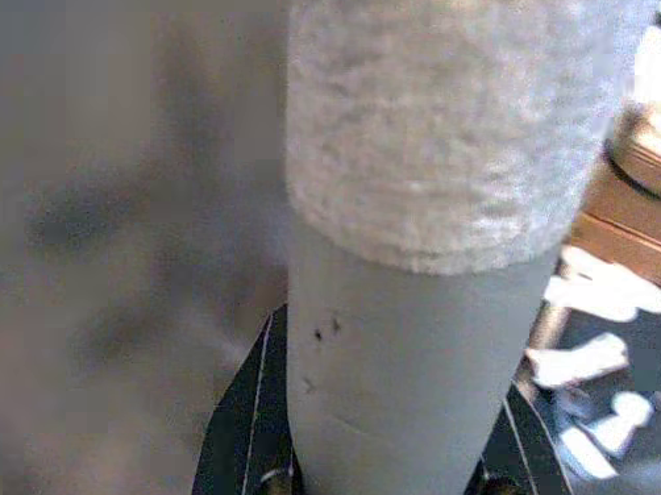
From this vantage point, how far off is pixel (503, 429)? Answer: 0.071 meters
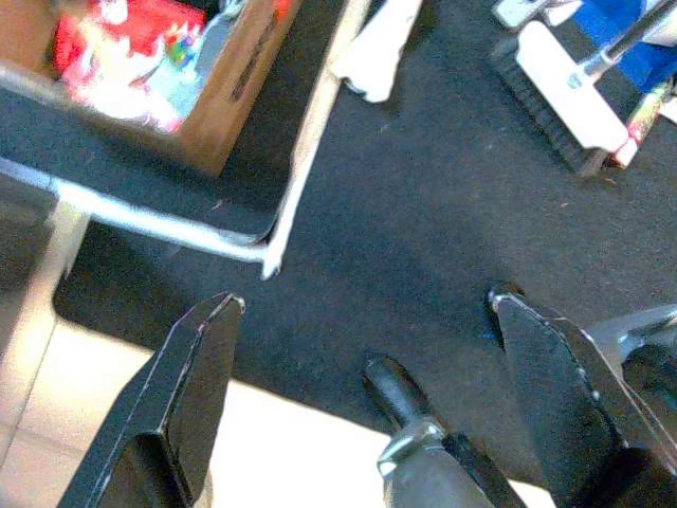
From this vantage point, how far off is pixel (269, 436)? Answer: 0.641 meters
